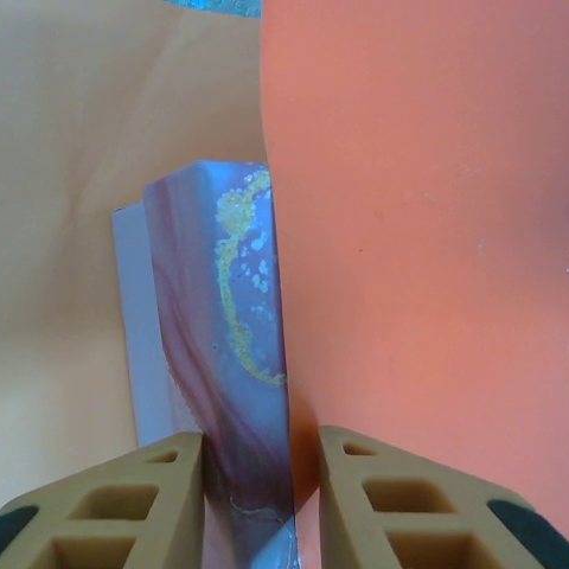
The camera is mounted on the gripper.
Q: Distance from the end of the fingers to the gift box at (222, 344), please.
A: 2.8 centimeters
